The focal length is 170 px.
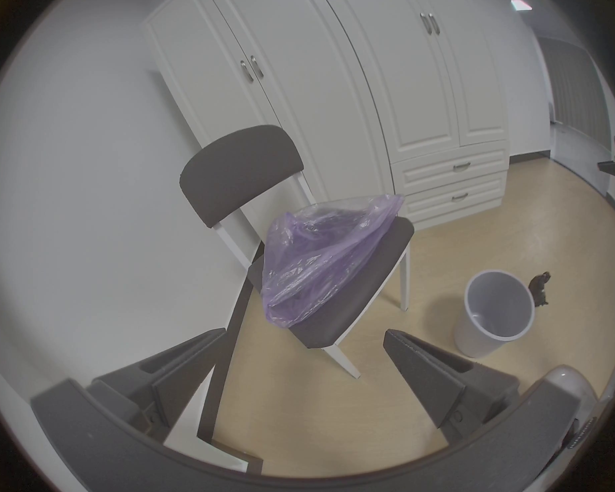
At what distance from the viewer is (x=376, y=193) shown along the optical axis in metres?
0.81

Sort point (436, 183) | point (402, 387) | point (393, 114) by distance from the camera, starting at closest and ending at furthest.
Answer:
point (402, 387)
point (393, 114)
point (436, 183)

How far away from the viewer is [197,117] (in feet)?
1.95

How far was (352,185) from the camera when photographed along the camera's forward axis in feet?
2.60

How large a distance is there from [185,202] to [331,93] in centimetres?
88.2

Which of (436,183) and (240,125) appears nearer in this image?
(240,125)

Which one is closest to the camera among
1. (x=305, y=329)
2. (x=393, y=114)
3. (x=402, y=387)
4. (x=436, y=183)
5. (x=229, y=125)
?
(x=305, y=329)

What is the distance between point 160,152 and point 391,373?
4.745ft

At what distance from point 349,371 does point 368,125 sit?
913 millimetres

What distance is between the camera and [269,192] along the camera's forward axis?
2.746 feet

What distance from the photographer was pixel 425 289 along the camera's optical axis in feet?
2.17

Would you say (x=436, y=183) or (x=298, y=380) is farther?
(x=436, y=183)

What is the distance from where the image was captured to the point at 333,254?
0.31 metres

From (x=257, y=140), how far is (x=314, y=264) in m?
0.43

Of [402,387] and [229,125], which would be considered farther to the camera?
[229,125]

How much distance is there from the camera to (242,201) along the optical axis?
48.3 centimetres

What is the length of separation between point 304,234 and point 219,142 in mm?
366

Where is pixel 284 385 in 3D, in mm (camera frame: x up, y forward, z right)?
(-572, 583, -93)

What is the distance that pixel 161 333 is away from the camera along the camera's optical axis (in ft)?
1.65

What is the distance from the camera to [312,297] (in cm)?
28.1

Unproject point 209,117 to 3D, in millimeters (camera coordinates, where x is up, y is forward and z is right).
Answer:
(587, 600, -444)

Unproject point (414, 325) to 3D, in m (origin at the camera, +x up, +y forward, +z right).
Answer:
(-0.312, 0.571, 0.420)

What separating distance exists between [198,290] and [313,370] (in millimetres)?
646
